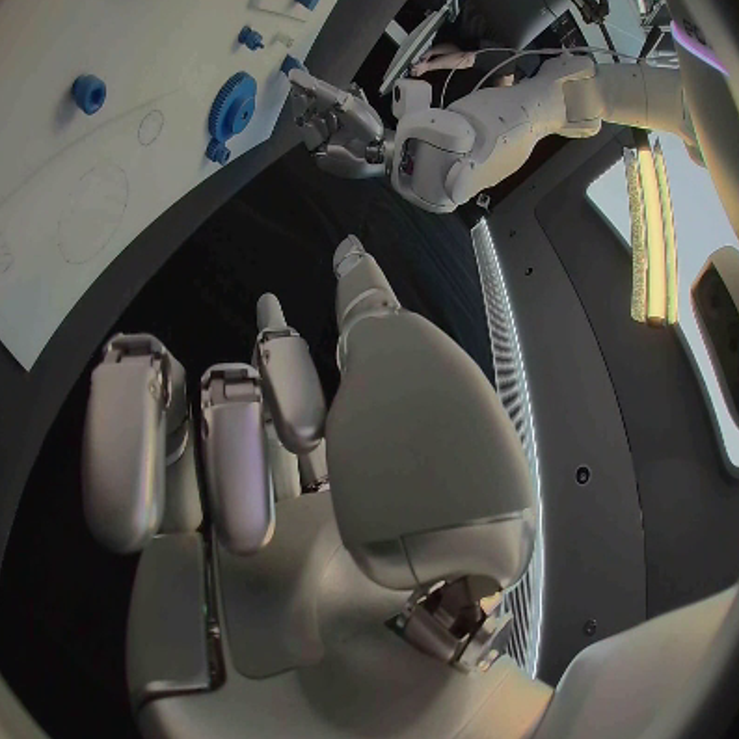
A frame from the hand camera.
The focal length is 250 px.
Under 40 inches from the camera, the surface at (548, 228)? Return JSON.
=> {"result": false}
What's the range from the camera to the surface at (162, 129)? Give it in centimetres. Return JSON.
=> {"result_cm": 10.6}
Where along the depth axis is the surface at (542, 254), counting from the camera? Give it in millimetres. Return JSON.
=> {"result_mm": 1874}
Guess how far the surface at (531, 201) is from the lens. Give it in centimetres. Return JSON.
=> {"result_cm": 225.9}
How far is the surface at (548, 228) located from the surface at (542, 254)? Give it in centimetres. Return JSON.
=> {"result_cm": 29.5}
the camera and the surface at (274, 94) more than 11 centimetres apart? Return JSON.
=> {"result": true}
